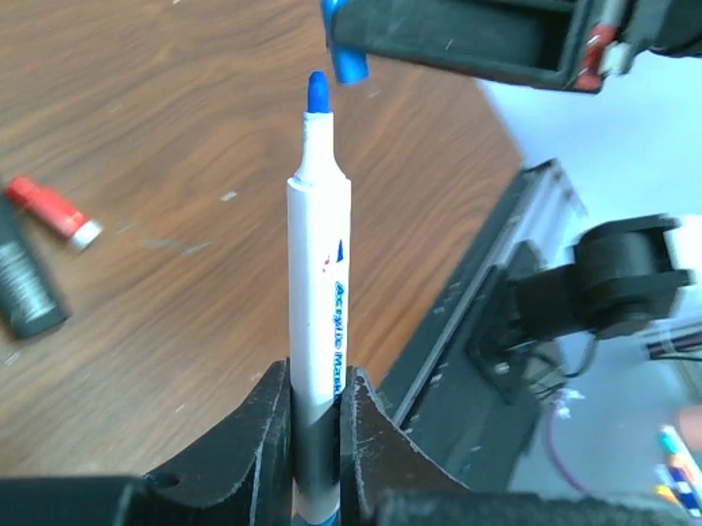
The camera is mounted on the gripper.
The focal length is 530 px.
[request] Measure the straight-line distance from the spot at (651, 22) to the spot at (675, 116). Give it in cm.
[reply] Around 54.8 cm
[request] Depth estimate for the spot at (675, 116), please. Give it in cm.
[reply] Around 62.7 cm
[request] I'm wondering how far the spot at (412, 285) is from the spot at (303, 256). Give it in cm.
[reply] Around 32.8 cm
[request] the spot at (412, 339) further than 20 cm from cam
Reply YES or NO.
[reply] YES
[request] What is the range offset of the spot at (651, 22) behind the spot at (303, 256) in cm?
[reply] Around 6.8 cm
[request] From the camera, how far is the spot at (402, 213) in cm?
[reply] Around 44.7 cm
[request] please estimate depth for the spot at (547, 266)
Give it in cm.
[reply] Around 61.1 cm
[request] what is distance of the spot at (412, 285) to the camera
Give it in cm.
[reply] Around 42.5 cm
